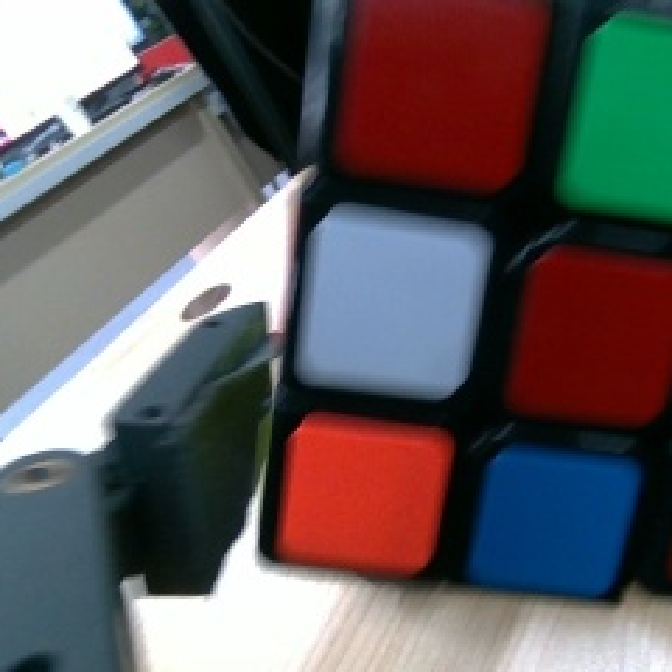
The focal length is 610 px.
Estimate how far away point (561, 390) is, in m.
0.083
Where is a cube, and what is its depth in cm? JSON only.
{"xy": [413, 306], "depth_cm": 8.1}
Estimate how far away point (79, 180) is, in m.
1.464
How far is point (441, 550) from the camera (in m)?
0.088
